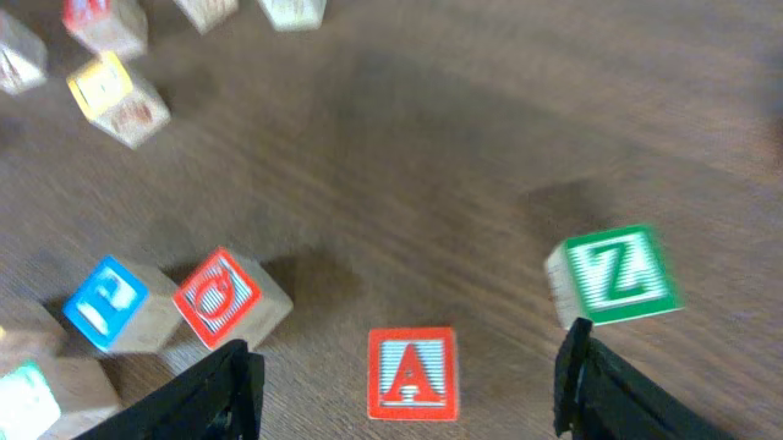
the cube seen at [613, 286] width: 4 centimeters
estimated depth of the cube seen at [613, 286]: 13 centimeters
